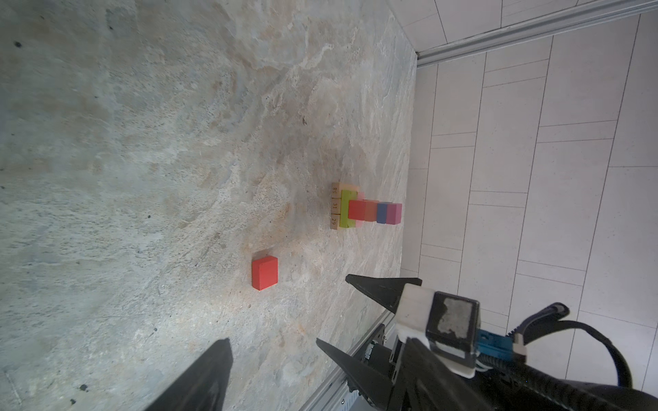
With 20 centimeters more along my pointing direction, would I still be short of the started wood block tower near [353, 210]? yes
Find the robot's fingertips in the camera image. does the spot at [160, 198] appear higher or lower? higher
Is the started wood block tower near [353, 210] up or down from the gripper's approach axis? down
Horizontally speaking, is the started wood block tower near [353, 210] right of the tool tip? yes
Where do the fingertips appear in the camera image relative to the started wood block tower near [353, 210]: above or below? below
